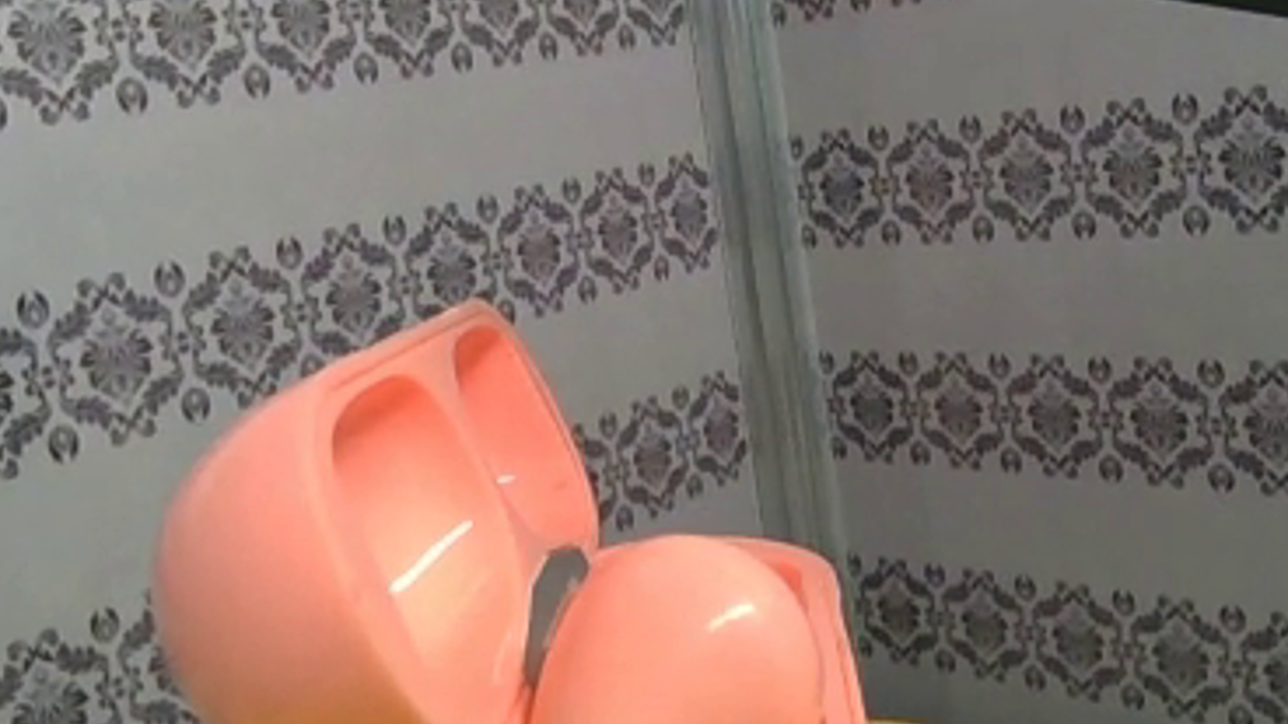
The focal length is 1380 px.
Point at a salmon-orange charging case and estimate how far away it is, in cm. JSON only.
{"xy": [358, 547], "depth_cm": 6.1}
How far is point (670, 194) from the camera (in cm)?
82.0
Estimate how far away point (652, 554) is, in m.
0.071
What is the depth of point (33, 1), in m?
0.551
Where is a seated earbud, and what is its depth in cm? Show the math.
Position in the image: (677, 701)
Opposite edges: (533, 696), (820, 696)
Apparent size = 820 − 533 = 287 px
True size ≈ 1.4 cm
Distance = focal length × true size ÷ apparent size = 1380 × 1.4 ÷ 287 = 6.7 cm
